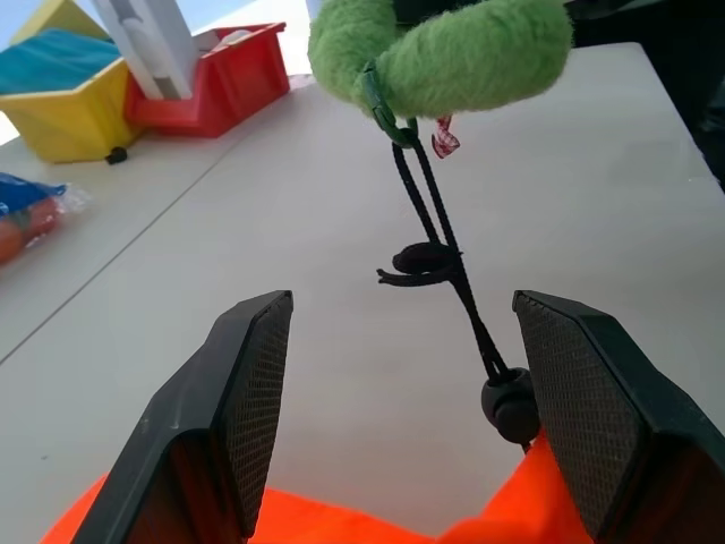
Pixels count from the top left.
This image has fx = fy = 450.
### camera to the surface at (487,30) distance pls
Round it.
I'd estimate 9 cm.

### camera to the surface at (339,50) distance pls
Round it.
I'd estimate 11 cm.

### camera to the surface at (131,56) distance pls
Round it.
I'd estimate 45 cm.

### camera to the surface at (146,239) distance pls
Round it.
I'd estimate 33 cm.

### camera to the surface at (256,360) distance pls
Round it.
I'd estimate 7 cm.

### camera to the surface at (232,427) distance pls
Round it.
I'd estimate 6 cm.

